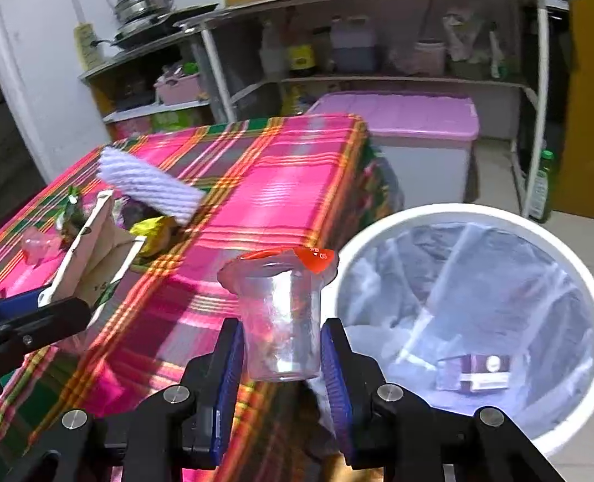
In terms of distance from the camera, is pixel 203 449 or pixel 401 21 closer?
pixel 203 449

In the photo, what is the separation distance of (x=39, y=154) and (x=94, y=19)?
702 mm

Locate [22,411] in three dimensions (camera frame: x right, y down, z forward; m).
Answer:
(-0.208, 0.131, 0.172)

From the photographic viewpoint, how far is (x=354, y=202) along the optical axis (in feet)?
1.249

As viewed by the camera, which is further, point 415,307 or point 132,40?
point 132,40

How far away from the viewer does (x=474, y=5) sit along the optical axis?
0.737m

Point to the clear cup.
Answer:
[281,321]

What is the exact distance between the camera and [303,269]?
0.398ft

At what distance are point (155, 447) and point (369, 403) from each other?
0.167 feet

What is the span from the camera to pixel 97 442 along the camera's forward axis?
0.198ft

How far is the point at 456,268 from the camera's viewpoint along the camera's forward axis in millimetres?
328

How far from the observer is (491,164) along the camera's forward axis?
3.983 feet

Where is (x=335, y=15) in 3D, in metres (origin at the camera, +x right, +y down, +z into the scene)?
(0.154, -0.840, 1.063)

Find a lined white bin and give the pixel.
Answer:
(580,283)

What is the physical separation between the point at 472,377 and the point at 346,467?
215 millimetres

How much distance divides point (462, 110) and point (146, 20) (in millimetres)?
1376

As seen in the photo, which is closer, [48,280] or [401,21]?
[48,280]

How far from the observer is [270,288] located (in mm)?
121

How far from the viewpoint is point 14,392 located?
0.186m
